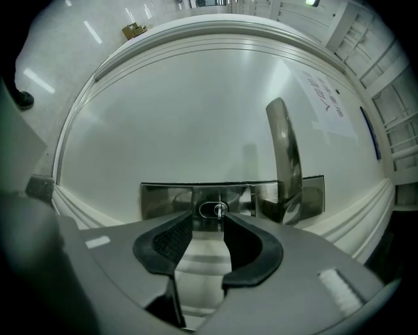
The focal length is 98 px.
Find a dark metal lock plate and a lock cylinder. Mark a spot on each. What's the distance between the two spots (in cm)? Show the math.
Dark metal lock plate: at (163, 199), depth ≈ 13.7 cm
Lock cylinder: at (207, 208), depth ≈ 12.8 cm
Gap across the image ≈ 6.8 cm
Depth gap = 13.7 − 12.8 = 0.9 cm
Total distance = √(gap across the image² + depth gap²) = √(6.8² + 0.9²) = 6.9 cm
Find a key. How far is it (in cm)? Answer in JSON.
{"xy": [220, 208], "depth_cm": 12.6}
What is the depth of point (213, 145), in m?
0.153
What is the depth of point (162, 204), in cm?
13.5
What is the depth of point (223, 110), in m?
0.164
